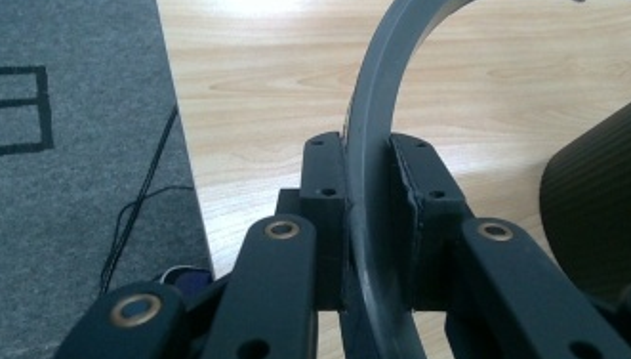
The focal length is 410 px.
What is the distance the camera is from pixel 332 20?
407 mm

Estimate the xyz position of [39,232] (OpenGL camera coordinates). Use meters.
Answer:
(-0.539, -0.103, -0.833)

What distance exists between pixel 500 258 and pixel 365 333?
0.115 feet

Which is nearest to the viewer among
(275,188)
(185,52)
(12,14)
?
(275,188)

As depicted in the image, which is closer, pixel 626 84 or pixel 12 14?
pixel 626 84

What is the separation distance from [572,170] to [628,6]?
41.4cm

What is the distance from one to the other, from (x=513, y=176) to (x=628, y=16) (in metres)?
0.398

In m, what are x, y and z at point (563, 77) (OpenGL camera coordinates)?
(0.296, 0.122, -0.473)

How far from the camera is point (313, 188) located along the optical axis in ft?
0.281

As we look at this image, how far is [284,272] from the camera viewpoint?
66 mm

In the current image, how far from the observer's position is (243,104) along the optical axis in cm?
34.3

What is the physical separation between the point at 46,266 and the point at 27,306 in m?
0.075

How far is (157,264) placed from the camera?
866 millimetres

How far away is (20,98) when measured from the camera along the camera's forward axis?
36.43 inches

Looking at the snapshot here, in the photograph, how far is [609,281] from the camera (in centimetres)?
32.6

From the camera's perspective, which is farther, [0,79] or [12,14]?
[12,14]

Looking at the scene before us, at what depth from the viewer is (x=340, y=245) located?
3.36 inches

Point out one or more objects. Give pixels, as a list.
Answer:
- ring [386, 125]
